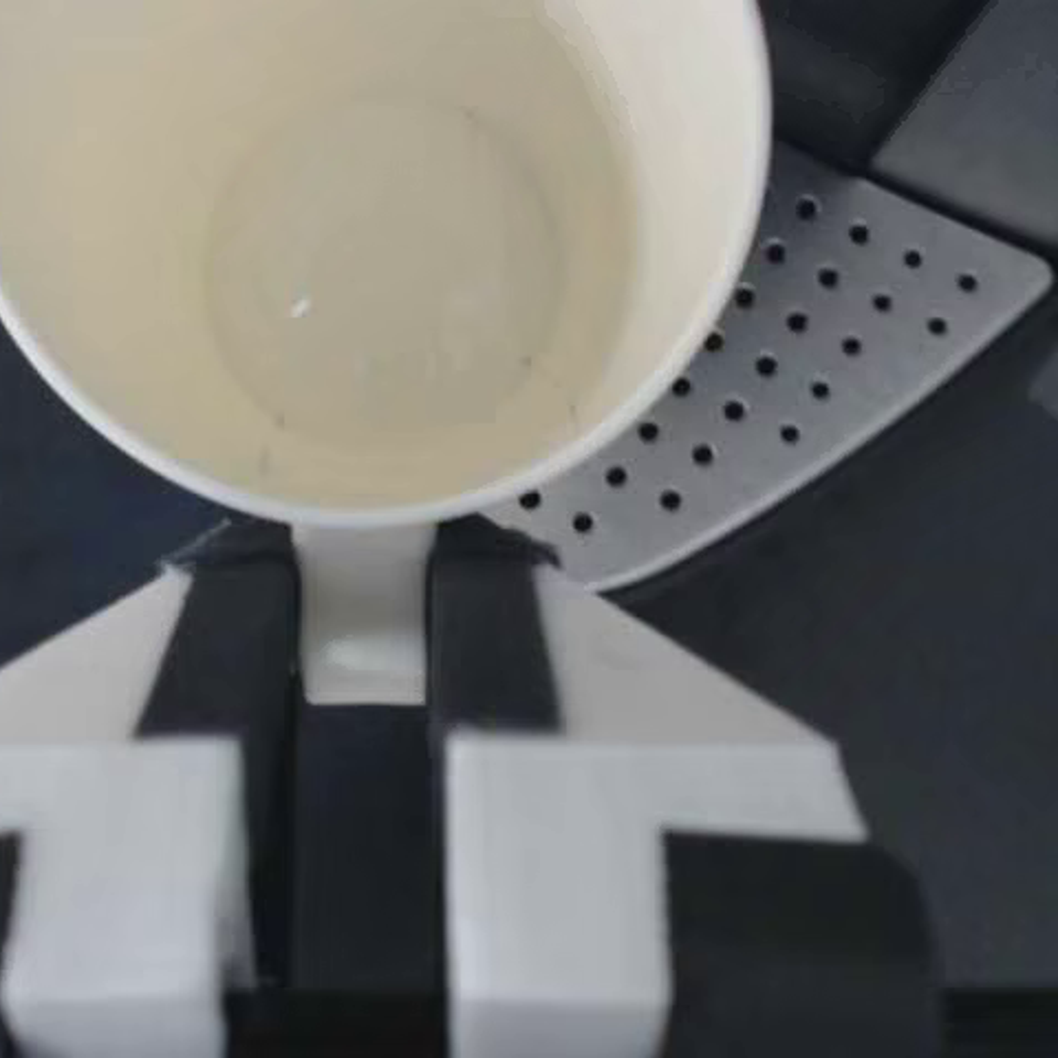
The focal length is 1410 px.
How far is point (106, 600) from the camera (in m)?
0.261
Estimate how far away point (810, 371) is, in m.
0.221
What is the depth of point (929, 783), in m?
0.247
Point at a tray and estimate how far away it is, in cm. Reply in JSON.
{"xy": [851, 331], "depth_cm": 22.1}
